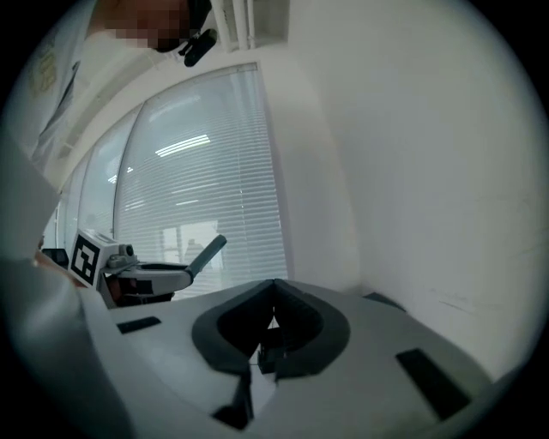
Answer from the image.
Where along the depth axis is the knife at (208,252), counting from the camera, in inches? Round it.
It's roughly 8 inches from the lens.
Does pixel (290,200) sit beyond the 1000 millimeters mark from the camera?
No
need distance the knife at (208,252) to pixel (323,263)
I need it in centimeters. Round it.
41 centimeters or so.
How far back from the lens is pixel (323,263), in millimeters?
About 461 millimeters.
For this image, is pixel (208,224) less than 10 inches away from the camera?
No
